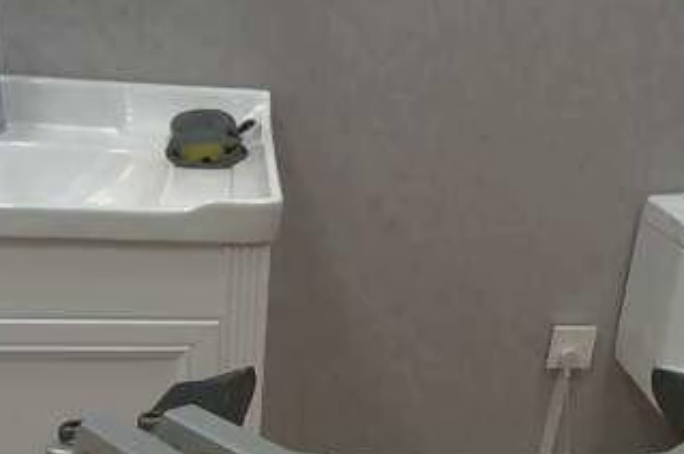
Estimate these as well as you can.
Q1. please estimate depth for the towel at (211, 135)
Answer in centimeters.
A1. ~113.6 centimetres

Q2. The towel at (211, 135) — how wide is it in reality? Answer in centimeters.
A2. ~10.4 centimetres

